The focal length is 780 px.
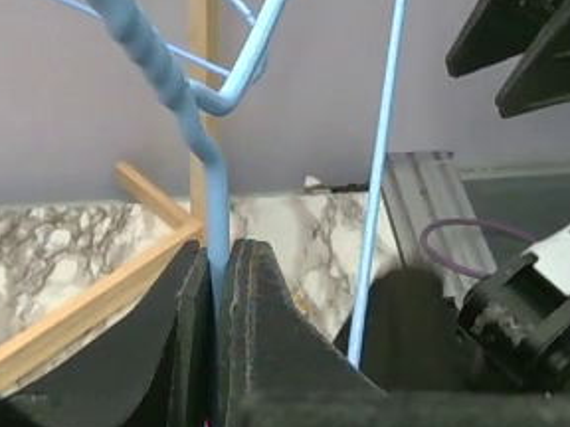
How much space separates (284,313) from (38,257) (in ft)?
2.296

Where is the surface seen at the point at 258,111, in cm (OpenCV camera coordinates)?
(-2.8, -10.8, 81.2)

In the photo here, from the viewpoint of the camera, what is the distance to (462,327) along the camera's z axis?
1.968ft

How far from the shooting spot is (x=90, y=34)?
0.720 meters

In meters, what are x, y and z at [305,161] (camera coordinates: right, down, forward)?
(0.023, -0.060, 0.872)

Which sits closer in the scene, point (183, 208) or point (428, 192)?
point (183, 208)

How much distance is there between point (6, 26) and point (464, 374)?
51.2 cm

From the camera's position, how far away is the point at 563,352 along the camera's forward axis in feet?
1.875

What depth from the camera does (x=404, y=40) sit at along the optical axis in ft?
2.536

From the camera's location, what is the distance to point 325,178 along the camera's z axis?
0.893m

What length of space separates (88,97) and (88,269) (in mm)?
172

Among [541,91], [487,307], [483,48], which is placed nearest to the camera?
[541,91]

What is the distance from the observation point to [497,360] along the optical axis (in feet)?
1.914

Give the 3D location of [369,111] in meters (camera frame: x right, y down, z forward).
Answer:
(0.090, -0.110, 0.832)

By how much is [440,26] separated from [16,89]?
42.5 cm

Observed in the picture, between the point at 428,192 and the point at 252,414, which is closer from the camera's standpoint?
the point at 252,414

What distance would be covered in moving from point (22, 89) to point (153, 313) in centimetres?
70.8

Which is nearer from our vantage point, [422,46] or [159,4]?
[159,4]

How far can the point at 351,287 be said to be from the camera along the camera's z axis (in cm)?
76.1

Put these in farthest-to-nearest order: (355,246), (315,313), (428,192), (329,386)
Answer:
(428,192), (355,246), (315,313), (329,386)

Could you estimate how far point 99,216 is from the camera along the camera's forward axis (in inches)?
31.62

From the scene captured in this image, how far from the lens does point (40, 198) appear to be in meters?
0.860

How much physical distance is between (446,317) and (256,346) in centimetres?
63.0
